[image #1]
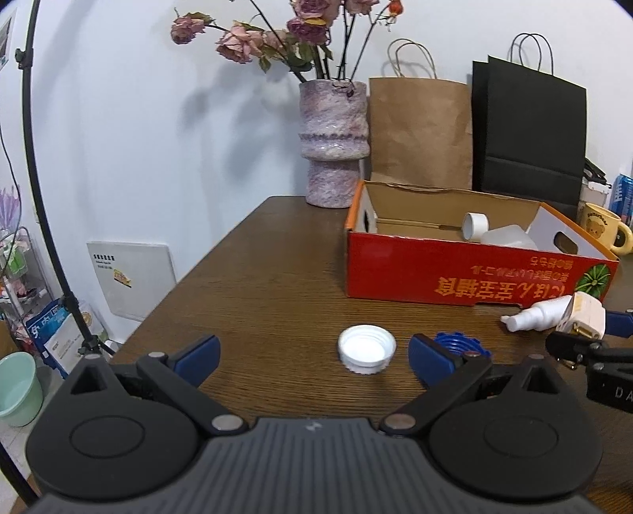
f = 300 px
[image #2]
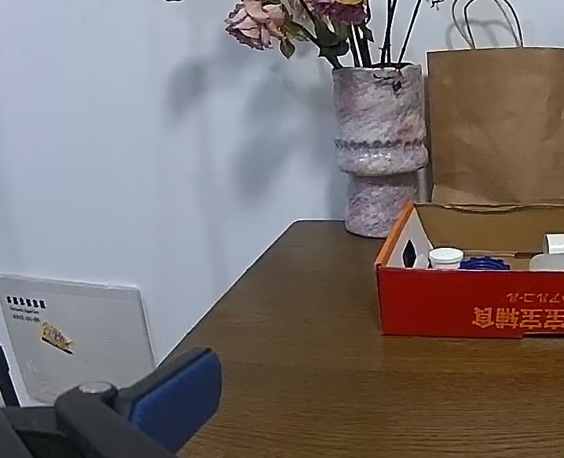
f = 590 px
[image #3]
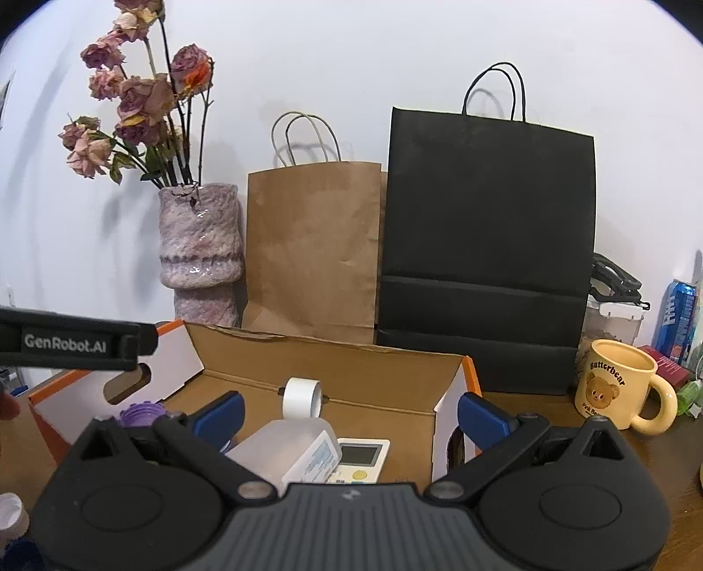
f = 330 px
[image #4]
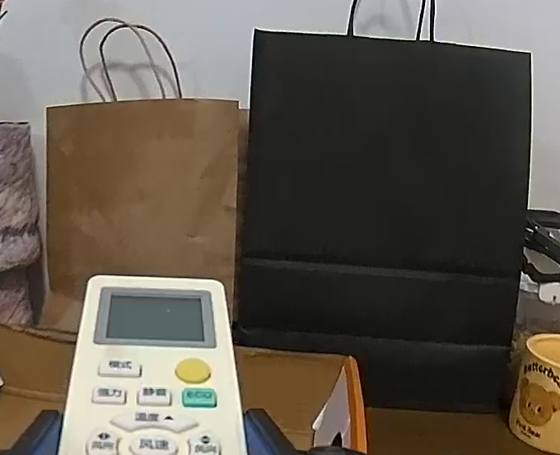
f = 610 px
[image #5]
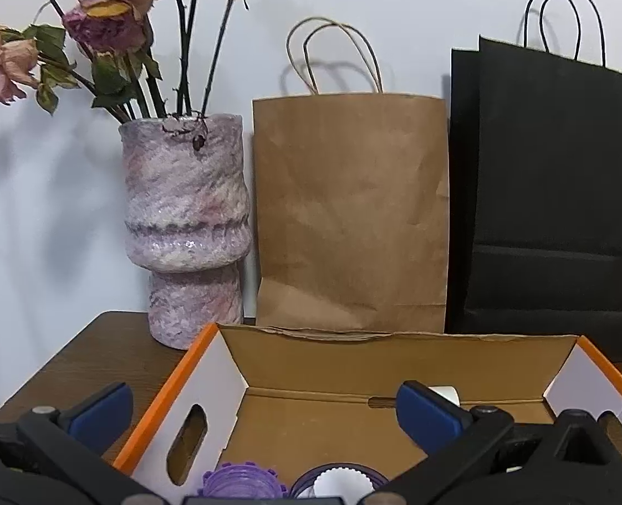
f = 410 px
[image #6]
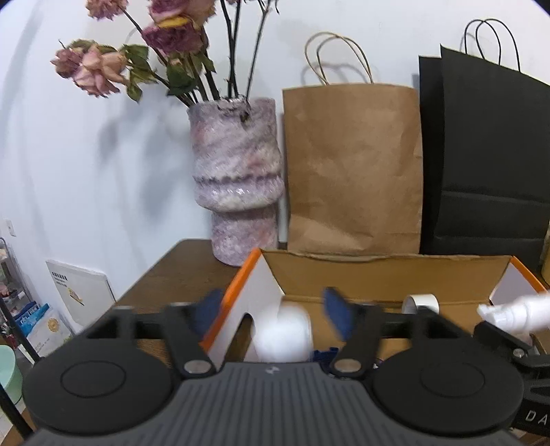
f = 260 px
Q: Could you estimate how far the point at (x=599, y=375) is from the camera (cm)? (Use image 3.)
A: 28.1 cm
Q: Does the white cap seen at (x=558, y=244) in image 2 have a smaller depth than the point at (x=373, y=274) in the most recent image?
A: No
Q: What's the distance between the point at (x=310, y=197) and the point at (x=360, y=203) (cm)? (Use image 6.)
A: 7.6 cm
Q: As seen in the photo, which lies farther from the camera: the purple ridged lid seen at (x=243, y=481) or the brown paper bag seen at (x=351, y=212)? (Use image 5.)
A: The brown paper bag
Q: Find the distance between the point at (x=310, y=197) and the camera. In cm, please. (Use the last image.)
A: 38.5 cm
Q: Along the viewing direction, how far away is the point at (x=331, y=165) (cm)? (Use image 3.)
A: 40.0 cm
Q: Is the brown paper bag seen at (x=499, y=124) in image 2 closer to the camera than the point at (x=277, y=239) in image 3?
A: No
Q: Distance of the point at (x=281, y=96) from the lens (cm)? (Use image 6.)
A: 38.1 cm
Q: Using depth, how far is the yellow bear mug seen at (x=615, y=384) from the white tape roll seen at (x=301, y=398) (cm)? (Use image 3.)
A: 32.8 cm
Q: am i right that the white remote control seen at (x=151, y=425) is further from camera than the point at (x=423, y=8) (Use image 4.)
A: No
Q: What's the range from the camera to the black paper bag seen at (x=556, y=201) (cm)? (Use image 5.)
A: 36.0 cm
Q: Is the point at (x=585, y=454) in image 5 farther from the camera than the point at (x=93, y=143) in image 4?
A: No
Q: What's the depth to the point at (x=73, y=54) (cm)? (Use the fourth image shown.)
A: 63.0 cm
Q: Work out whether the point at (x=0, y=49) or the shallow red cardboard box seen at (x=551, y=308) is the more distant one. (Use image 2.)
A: The point at (x=0, y=49)
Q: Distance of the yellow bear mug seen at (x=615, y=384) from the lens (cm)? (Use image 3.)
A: 26.1 cm
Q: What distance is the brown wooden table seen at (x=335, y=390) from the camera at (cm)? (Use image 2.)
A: 47.0 cm
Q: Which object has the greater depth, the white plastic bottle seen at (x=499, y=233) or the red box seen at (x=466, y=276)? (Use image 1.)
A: The white plastic bottle
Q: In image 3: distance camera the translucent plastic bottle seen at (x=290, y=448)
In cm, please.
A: 19.4 cm
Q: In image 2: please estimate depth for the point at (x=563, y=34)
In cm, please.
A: 76.3 cm
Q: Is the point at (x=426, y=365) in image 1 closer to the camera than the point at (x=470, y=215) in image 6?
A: Yes
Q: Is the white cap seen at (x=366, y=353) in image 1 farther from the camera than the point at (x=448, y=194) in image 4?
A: No
